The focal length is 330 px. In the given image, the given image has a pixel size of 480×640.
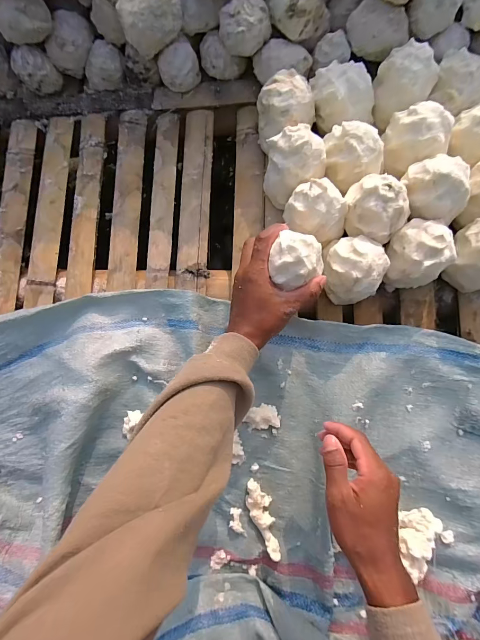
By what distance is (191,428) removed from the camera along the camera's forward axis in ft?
1.012

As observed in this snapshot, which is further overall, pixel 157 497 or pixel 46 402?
pixel 46 402

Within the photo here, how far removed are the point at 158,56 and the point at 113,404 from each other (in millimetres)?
557

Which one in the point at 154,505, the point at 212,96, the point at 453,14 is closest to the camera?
the point at 154,505

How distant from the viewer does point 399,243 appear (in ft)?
1.504

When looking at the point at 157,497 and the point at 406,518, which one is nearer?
the point at 157,497

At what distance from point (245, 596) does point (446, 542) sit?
11.20 inches

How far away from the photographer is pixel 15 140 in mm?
581

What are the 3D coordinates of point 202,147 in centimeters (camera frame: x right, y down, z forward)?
(-6.7, -29.9, 56.0)

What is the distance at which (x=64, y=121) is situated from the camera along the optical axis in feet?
1.900

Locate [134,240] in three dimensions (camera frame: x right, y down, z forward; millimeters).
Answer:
(-184, -137, 557)

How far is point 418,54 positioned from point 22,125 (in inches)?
25.84

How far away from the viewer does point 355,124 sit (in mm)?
454

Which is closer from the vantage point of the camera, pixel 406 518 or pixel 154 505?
pixel 154 505

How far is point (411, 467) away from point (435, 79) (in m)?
0.553

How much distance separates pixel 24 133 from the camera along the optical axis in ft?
1.911

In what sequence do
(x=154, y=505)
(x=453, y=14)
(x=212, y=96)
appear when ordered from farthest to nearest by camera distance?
(x=212, y=96) > (x=453, y=14) > (x=154, y=505)

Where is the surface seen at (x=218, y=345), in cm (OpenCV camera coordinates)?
(-2.6, 2.9, 37.6)

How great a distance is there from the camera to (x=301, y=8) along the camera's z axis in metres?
0.450

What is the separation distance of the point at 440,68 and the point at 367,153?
16.2cm

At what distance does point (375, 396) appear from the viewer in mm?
496

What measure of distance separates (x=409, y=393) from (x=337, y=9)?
59.6 cm

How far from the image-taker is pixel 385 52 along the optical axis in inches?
19.23
